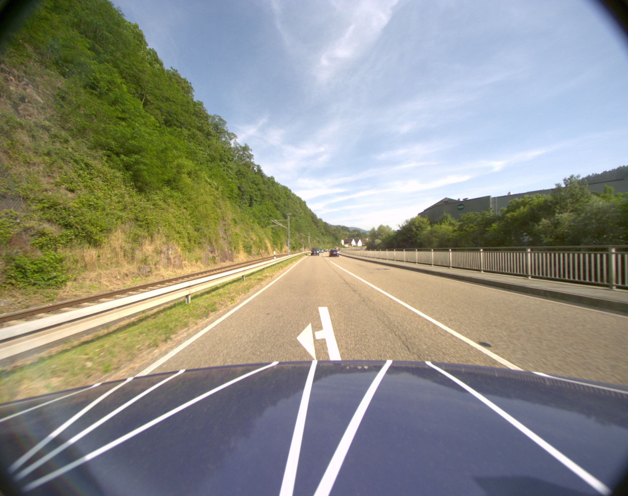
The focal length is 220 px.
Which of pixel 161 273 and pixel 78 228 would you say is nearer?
pixel 78 228

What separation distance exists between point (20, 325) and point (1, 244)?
4770mm

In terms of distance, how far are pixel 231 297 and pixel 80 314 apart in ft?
15.0

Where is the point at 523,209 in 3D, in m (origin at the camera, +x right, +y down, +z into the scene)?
(32.07, -6.30, 33.95)

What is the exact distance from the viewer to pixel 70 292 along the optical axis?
9628 millimetres

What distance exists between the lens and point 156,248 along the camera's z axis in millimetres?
15670

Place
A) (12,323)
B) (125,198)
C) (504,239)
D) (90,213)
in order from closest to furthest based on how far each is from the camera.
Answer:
(12,323), (90,213), (125,198), (504,239)

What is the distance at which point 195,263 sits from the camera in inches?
827

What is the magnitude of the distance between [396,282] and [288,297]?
5418 mm

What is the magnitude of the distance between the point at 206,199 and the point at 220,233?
188 inches

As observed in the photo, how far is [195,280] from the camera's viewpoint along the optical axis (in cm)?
1377

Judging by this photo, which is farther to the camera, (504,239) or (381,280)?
(504,239)

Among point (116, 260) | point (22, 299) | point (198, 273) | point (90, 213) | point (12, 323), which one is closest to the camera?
point (12, 323)

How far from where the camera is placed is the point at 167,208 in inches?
749

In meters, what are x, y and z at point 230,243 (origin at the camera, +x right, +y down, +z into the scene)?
(-11.89, -0.95, 31.02)

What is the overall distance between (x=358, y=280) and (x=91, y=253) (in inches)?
531

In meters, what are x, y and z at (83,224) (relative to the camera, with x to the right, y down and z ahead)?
(-11.14, -1.25, 10.63)

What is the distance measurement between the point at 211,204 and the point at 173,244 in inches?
529

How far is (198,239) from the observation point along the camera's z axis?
21.7m

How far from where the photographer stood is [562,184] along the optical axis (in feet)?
91.9

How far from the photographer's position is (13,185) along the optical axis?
890 cm

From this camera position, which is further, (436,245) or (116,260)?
(436,245)

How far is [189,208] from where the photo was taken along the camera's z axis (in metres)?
22.7
